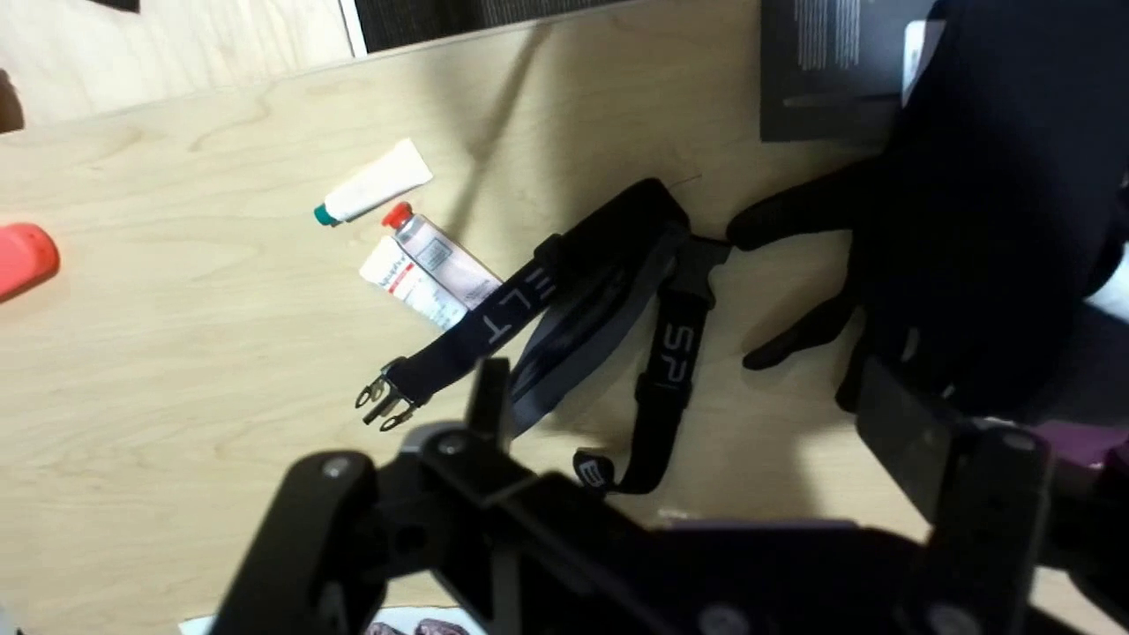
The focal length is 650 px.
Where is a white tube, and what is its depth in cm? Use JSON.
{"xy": [380, 183], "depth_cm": 35.3}
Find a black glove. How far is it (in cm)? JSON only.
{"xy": [952, 211], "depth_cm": 28.6}
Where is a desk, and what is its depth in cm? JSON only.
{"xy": [176, 380], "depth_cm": 43.5}
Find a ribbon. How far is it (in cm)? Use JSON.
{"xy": [590, 321], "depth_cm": 36.1}
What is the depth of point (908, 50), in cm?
28.8
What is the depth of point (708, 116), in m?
0.33
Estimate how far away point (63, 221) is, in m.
0.40
